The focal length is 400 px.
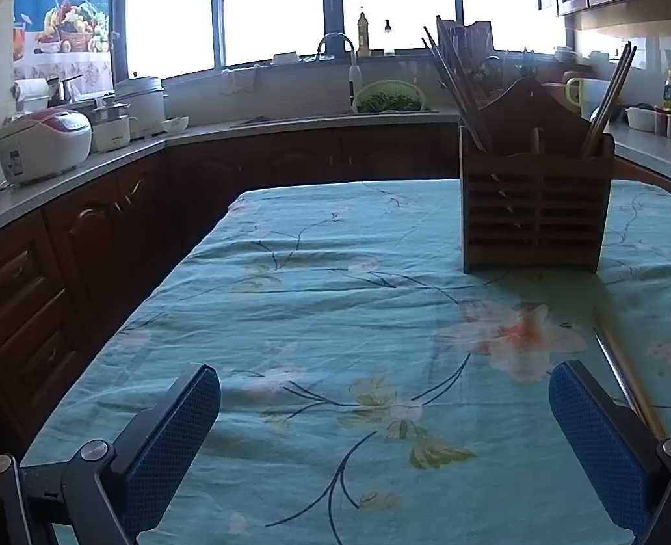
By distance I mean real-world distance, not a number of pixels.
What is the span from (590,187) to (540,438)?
0.264m

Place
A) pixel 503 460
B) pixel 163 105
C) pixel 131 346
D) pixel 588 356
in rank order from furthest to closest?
pixel 163 105, pixel 131 346, pixel 588 356, pixel 503 460

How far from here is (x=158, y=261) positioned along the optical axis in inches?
61.90

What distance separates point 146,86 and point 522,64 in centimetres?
195.2

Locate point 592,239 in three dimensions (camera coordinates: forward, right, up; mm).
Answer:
(363, 268, 32)

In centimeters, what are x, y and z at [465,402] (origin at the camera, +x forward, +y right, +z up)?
(24.7, 8.3, -8.7)

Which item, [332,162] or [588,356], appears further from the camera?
[332,162]

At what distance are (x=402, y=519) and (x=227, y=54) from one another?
7.691ft

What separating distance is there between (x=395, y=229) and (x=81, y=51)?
2335 mm

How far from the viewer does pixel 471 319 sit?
1.083 ft

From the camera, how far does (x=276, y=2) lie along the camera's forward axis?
181.6 centimetres

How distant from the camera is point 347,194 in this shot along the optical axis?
69.4 cm

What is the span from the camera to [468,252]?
0.405 metres

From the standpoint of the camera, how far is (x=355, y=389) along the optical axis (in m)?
0.272

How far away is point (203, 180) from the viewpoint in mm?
1643

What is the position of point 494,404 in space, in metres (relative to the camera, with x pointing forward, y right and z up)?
(0.240, 0.102, -0.088)

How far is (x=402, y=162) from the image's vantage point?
1.537m

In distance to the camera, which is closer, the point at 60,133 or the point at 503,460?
the point at 503,460

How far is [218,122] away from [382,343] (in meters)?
2.121

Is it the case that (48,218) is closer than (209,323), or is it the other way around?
(209,323)

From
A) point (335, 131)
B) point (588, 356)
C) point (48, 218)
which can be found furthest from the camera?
point (335, 131)

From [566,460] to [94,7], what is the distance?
2823 mm

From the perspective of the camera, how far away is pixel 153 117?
181.3 centimetres
